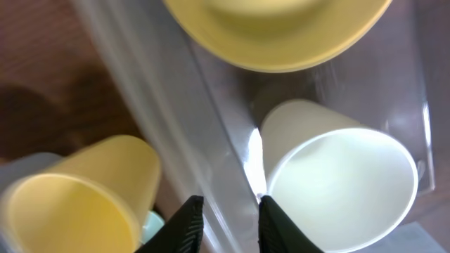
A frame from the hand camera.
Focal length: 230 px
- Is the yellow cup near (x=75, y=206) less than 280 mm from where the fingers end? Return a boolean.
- True
